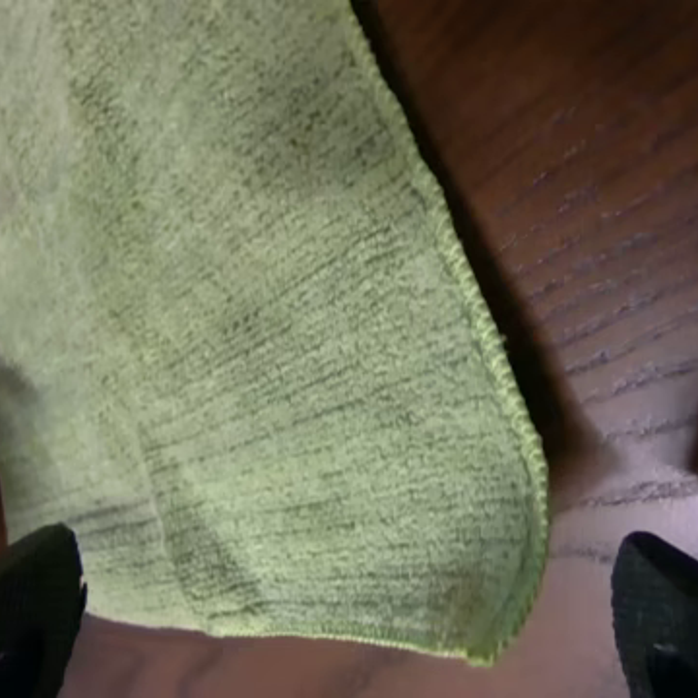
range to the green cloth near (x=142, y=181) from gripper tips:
12.7 cm
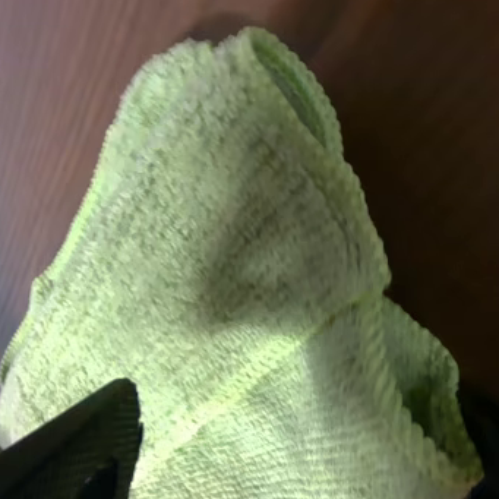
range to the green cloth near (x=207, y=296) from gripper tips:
3.6 cm
